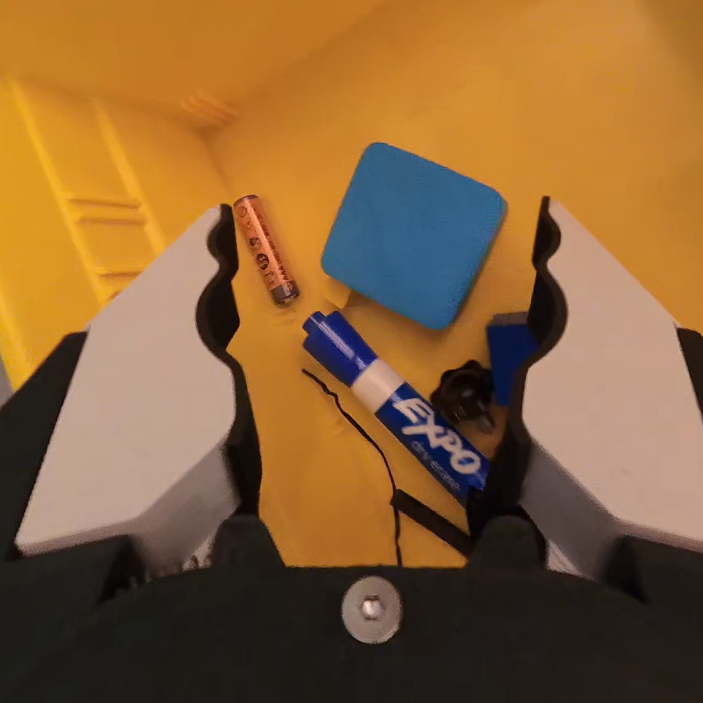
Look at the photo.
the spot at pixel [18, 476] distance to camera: 7.4 centimeters.
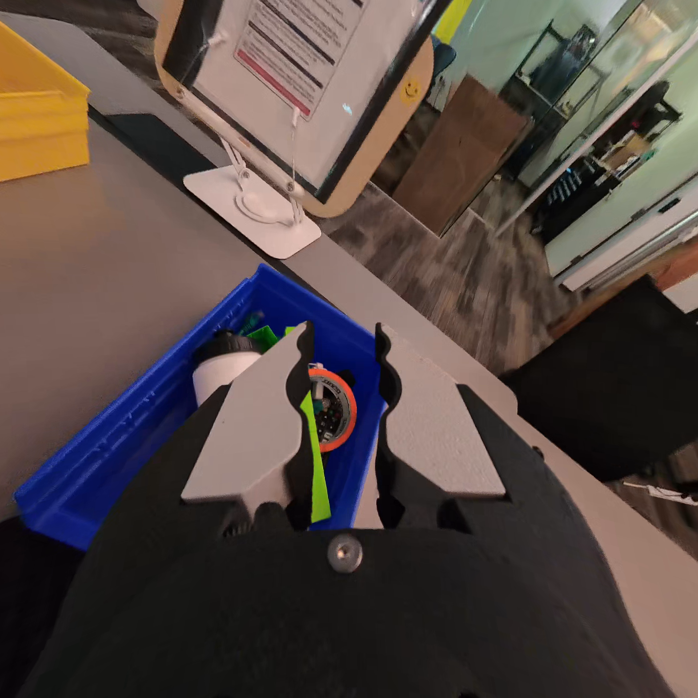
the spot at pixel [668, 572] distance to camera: 62.4 centimeters.
